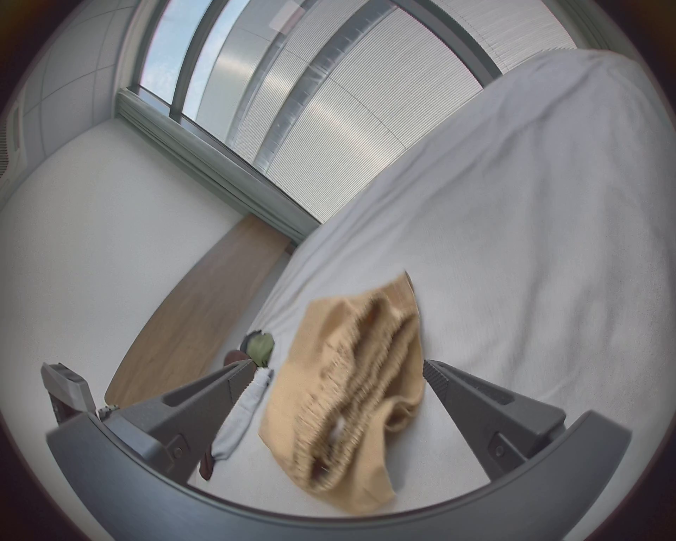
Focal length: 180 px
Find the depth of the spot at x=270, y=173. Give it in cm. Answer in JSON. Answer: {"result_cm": 117.3}
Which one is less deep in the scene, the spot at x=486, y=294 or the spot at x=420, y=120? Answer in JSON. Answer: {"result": "spot at x=486, y=294"}
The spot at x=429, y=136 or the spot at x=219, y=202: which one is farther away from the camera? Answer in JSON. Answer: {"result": "spot at x=219, y=202"}
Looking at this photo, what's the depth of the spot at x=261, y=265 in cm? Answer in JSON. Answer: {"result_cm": 116.8}
